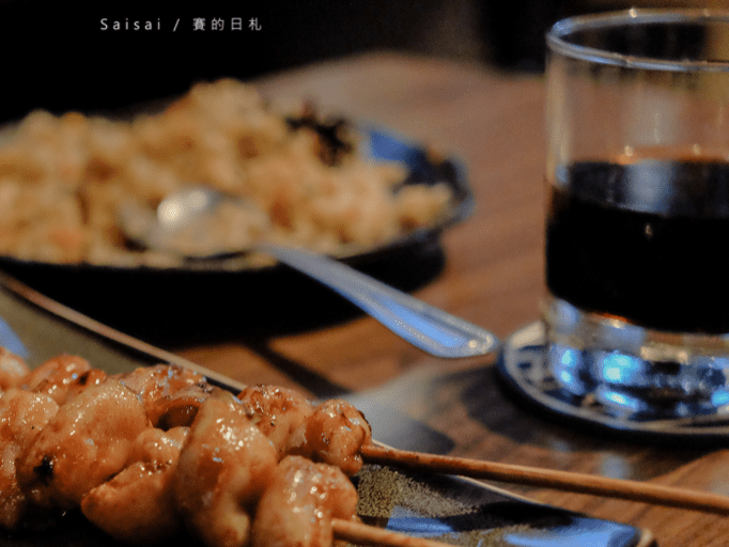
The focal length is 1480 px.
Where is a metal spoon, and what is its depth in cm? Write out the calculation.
Location: (315, 267)
Edges: (123, 209), (495, 347)
Size in the image = sqrt((495 - 123)^2 + (347 - 209)^2) = 397 px
Real size ≈ 14.4 cm
Depth = focal length * real size / size in the image = 1480 * 14.4 / 397 = 53.7 cm
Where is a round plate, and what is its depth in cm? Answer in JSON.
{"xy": [189, 282], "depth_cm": 55.5}
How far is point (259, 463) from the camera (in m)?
0.41
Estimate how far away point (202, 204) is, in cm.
64.5
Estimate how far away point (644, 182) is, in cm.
48.1
